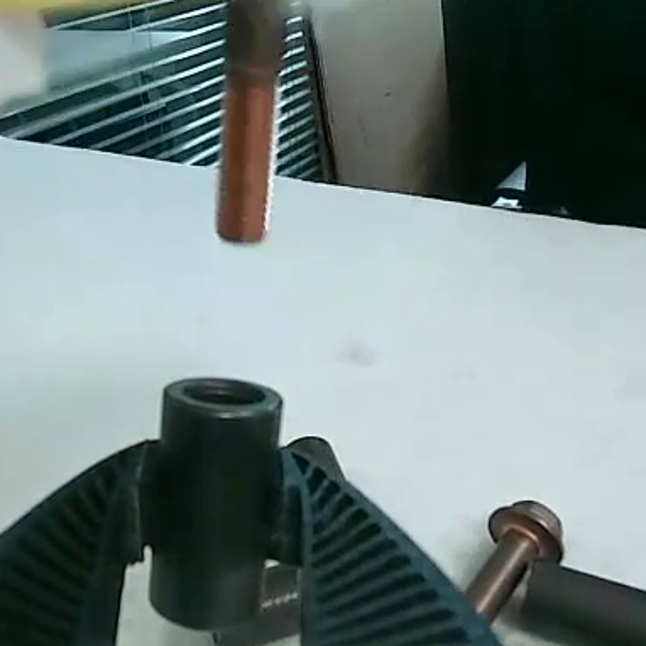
The span of the sleeve from edge to edge is 2.2 cm.
Judging from the image, the sleeve is about 4.0 cm long.
The distance between the lens and the sleeve is 11.8 cm.
